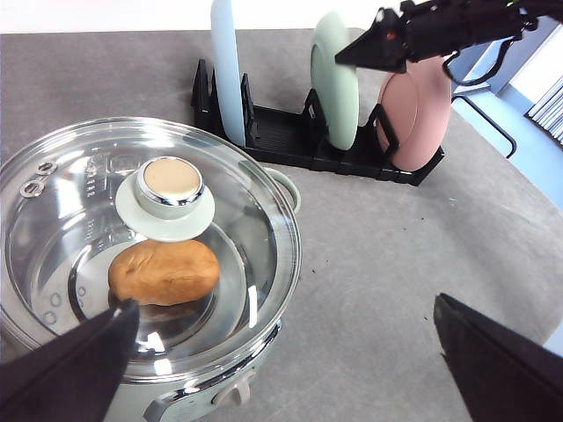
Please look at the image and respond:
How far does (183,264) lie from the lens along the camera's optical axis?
0.35 meters

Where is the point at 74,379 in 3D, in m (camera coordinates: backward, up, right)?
(-0.087, -0.037, -0.047)

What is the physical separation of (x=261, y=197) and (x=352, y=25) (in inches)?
33.19

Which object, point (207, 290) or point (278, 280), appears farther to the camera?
point (207, 290)

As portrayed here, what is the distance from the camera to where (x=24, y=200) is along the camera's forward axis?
1.004 feet

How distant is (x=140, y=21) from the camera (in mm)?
714

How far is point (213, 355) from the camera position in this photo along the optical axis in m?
0.28

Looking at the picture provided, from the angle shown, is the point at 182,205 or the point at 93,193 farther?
the point at 93,193

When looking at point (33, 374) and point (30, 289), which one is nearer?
point (33, 374)

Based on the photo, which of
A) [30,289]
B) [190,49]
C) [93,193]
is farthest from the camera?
[190,49]

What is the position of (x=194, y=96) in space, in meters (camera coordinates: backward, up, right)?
(-0.610, 0.174, -0.149)

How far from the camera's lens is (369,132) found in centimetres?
73.0

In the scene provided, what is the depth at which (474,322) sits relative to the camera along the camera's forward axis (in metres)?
0.10

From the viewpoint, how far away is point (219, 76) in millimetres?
476

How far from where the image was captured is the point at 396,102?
0.65 metres

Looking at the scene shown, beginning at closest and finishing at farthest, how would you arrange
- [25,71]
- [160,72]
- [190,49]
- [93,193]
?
[93,193]
[25,71]
[160,72]
[190,49]

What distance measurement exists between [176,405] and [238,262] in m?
0.17

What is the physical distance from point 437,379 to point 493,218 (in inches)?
14.84

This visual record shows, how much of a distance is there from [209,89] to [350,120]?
0.791ft

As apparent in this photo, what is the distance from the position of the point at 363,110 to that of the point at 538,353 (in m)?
0.77

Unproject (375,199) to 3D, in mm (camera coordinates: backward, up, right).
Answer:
(-658, 19, 136)

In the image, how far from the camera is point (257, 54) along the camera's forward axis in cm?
81.0

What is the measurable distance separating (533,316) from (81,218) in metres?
0.63
